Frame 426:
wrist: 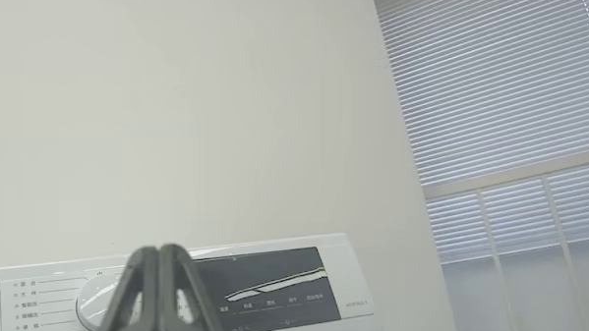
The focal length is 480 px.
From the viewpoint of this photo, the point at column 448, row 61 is 199.5 cm away.
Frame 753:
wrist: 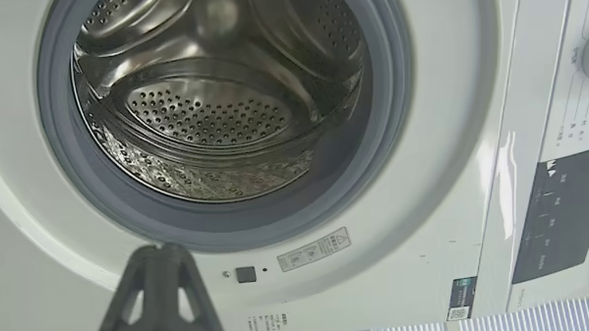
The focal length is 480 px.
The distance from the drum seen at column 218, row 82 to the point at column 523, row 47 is 49.2 cm.
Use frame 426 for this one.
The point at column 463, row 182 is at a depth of 192.7 cm.
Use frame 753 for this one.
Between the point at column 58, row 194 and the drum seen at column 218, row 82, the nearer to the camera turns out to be the point at column 58, row 194.
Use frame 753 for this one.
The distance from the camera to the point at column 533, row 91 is 47.7 cm.
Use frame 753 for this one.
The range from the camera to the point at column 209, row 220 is 54.6 cm.
